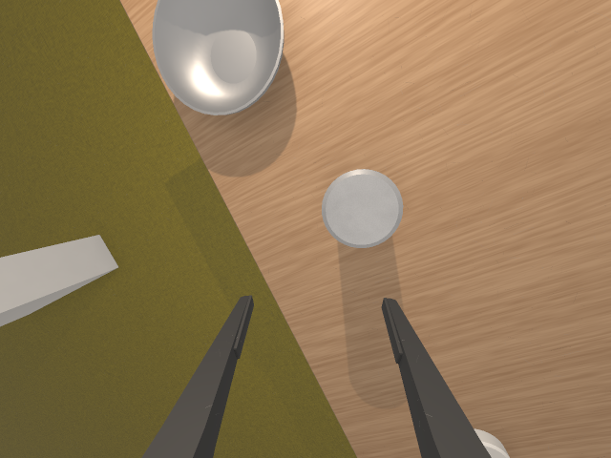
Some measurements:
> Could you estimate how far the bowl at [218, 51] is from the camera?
30.8 centimetres.
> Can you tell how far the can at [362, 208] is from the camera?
19.8 centimetres.
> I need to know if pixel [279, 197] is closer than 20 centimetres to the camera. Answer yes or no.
No.
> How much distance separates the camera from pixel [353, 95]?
29.2 centimetres.
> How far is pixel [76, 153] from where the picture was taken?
119.4 centimetres.
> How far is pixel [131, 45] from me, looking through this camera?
102.6 centimetres.
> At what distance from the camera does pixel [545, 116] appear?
26.0 centimetres.
